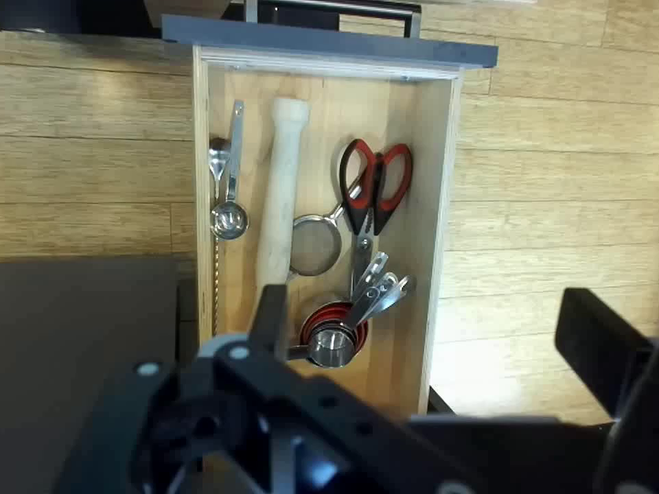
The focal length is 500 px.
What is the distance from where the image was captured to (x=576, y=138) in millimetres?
1511

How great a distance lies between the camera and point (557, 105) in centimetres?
146.0

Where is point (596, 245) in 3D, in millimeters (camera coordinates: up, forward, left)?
(3, 1654, -872)

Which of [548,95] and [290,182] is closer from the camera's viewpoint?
[290,182]

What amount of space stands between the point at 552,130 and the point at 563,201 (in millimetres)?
229

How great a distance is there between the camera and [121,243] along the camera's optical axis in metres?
1.14

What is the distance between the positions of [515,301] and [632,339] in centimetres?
159.2

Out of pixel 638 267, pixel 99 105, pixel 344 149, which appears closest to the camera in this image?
pixel 344 149

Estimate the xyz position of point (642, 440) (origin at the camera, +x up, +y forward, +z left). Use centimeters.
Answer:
(-3.1, 8.1, -5.0)

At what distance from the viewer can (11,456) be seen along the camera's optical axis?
0.46m

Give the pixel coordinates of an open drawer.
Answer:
[443,206]

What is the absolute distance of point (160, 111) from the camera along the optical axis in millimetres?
1089

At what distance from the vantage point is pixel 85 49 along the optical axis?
1.02m

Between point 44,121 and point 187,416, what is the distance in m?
1.12

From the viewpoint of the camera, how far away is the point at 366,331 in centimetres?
69.1

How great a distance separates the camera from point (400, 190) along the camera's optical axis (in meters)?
0.65

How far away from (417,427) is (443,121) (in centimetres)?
54.4

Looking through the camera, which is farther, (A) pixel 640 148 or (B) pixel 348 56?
(A) pixel 640 148

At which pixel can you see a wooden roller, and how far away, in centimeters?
(281, 191), 61.3 centimeters
